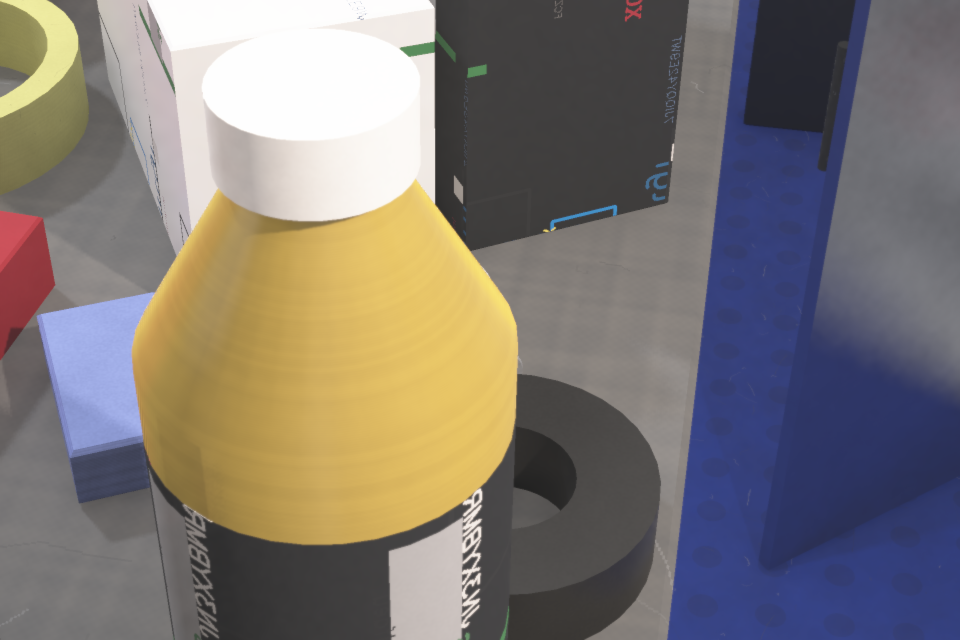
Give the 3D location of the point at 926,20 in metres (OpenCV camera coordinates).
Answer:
(0.312, -0.209, 1.152)

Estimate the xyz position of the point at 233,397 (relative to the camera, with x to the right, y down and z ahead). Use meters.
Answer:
(-0.035, 0.011, 0.234)

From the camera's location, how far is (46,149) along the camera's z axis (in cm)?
47.5

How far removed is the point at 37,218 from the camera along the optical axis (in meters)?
0.421

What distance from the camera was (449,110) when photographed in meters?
0.435

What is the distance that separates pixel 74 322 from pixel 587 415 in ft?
0.417

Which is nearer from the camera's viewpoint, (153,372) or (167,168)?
(153,372)

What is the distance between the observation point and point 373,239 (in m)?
0.231

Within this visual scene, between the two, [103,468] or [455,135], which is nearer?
[103,468]

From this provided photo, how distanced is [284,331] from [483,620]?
71 millimetres

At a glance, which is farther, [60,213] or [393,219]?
[60,213]

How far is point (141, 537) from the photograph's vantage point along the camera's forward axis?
366mm

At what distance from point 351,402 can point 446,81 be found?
0.212 meters

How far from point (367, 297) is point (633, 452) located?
14.4cm

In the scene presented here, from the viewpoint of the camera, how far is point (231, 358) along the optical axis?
23.4 centimetres

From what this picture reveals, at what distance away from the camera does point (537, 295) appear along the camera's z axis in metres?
0.437

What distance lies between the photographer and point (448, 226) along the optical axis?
0.249 m
